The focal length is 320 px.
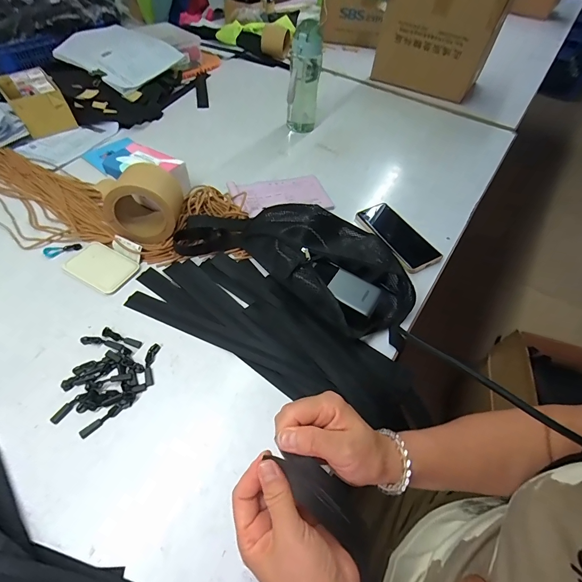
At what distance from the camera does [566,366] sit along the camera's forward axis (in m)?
0.935

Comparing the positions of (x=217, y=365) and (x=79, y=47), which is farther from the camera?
(x=79, y=47)

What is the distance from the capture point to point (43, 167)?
0.638 metres

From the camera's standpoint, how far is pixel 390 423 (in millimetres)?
415

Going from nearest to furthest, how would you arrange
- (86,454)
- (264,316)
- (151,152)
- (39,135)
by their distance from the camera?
(86,454) < (264,316) < (151,152) < (39,135)

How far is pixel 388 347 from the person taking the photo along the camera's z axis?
46.3cm

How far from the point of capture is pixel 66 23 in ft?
4.646

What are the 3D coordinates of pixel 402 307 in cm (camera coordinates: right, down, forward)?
(17.0, 2.5, 49.1)

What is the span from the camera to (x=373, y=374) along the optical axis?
1.441ft

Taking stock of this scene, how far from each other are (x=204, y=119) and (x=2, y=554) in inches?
34.95

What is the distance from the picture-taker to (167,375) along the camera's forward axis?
0.418 m

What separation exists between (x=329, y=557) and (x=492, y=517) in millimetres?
191

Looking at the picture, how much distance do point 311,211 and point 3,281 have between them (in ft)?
1.603

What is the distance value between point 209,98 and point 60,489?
0.890m

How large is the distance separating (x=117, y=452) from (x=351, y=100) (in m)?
1.204

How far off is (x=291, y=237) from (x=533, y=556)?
0.416m

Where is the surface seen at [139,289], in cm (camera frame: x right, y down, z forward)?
(-23.2, -0.3, 49.4)

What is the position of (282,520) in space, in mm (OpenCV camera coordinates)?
(-6, 171, 241)

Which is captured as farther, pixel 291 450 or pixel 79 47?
pixel 79 47

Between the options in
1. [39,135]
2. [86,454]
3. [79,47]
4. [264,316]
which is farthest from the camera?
[79,47]

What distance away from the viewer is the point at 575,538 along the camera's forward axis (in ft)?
0.642

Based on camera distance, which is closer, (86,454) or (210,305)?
(86,454)

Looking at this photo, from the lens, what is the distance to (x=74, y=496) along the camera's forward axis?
337 mm
